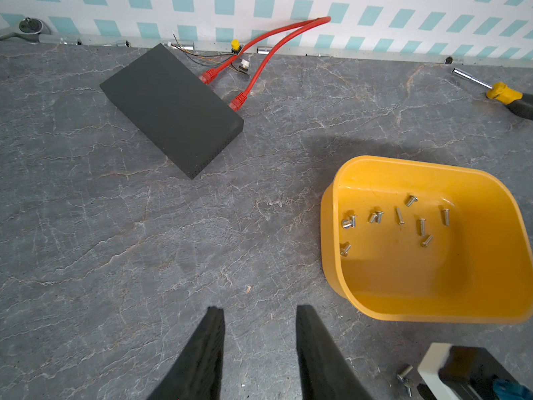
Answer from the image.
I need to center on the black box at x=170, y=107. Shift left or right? Left
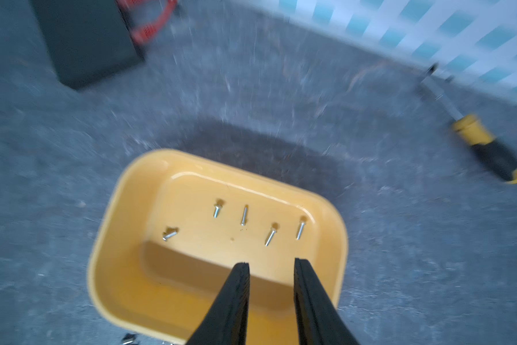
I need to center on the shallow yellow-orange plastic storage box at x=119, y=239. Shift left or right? Left
